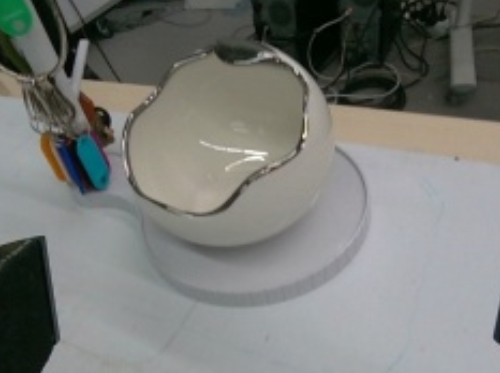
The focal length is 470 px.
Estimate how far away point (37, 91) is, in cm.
33.4
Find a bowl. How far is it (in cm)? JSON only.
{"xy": [232, 153], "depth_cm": 34.6}
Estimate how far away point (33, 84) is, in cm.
33.1
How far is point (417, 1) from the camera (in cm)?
180.2
